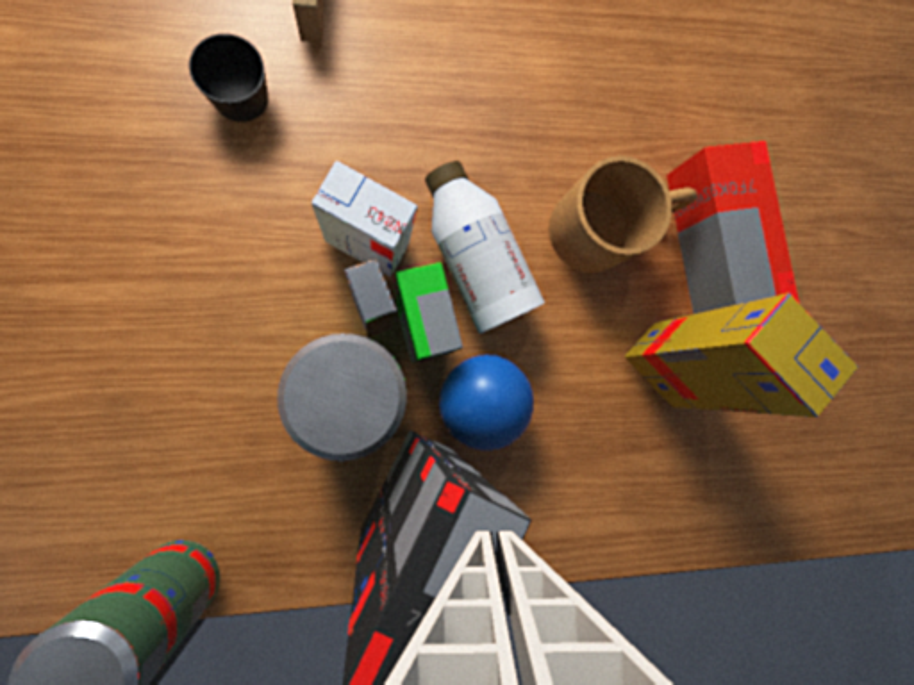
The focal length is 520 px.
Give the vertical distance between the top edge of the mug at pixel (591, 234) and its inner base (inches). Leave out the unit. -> 2.3
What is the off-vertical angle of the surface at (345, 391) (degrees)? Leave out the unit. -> 90
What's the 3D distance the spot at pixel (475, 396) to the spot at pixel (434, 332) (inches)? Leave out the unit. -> 2.0
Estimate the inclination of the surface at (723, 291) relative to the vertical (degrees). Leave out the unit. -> 1
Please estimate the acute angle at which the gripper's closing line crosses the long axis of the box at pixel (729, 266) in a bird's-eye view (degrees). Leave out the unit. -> 81
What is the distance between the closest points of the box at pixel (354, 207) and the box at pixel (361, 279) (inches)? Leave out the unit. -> 0.6
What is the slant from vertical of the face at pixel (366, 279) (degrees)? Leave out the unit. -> 90
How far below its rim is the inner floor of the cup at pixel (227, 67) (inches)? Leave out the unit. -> 1.2
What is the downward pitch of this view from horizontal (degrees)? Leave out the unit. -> 80
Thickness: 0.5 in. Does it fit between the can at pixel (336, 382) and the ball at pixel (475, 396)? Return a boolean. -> True
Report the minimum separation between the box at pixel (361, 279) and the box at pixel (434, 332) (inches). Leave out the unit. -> 0.3
